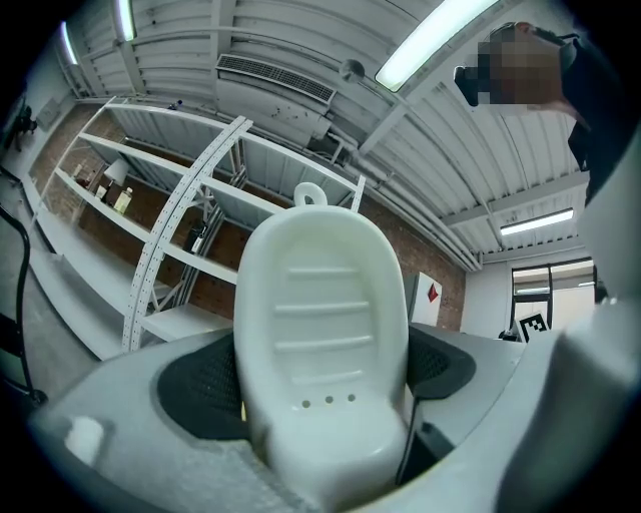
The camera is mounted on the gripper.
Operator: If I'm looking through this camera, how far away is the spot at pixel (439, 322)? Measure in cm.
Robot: About 218.8 cm.
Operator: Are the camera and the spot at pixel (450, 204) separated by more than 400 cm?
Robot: no
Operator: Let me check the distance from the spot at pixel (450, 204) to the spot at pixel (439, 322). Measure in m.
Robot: About 2.038 m apart.
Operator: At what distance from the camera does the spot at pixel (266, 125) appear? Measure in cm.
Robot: I'd estimate 130.5 cm.
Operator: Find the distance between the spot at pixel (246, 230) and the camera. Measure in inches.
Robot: It's about 50.9 in away.
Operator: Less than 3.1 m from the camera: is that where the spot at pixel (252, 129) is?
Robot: yes
